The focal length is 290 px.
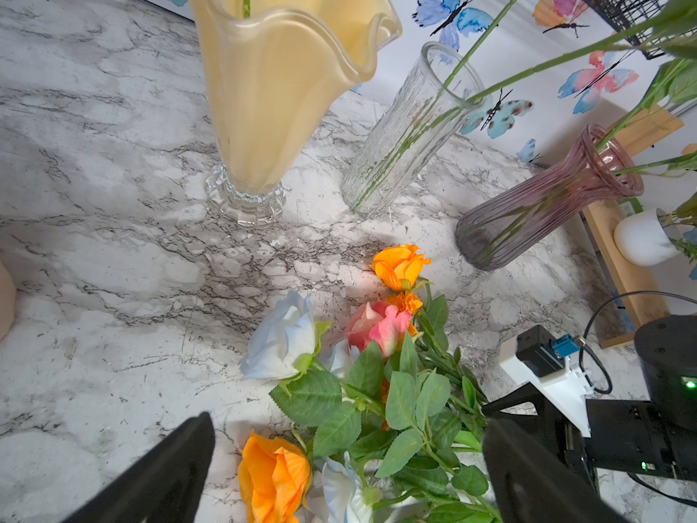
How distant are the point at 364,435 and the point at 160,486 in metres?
0.220

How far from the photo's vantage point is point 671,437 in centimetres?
21.4

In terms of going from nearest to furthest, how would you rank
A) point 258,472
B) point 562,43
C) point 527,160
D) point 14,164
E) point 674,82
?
point 258,472 → point 14,164 → point 674,82 → point 562,43 → point 527,160

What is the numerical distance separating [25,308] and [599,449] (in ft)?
1.589

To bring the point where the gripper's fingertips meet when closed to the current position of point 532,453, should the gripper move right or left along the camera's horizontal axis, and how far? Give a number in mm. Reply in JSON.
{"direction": "right", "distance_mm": 47}

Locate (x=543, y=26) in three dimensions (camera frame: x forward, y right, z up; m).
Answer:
(0.488, 0.319, 0.361)

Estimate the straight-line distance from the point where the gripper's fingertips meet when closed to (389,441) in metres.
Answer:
0.194

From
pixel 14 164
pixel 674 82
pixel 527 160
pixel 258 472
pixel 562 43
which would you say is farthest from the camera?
pixel 527 160

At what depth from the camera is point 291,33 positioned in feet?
0.511

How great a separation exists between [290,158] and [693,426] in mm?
352

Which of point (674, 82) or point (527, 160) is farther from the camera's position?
point (527, 160)

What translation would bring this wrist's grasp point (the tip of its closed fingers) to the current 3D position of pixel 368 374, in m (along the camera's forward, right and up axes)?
(0.160, 0.018, -0.040)

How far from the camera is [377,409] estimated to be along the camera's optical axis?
0.250m

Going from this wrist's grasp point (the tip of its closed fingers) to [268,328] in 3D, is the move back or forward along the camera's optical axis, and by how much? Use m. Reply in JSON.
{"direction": "forward", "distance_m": 0.122}

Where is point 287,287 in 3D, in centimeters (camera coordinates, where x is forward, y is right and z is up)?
(33.1, -6.8, -2.8)

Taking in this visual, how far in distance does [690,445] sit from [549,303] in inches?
13.85

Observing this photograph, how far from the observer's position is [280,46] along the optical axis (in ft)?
0.526

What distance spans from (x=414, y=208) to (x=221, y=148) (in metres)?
0.305

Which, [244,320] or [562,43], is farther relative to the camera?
[562,43]

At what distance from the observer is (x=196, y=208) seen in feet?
1.051

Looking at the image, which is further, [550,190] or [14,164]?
[550,190]

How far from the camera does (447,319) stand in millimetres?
415

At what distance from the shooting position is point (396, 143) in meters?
0.326

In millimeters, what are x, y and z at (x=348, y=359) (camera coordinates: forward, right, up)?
(254, 0, -81)

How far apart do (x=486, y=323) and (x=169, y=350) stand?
16.30 inches

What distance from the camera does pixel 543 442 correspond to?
0.264 metres

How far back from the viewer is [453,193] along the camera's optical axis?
53.5 centimetres
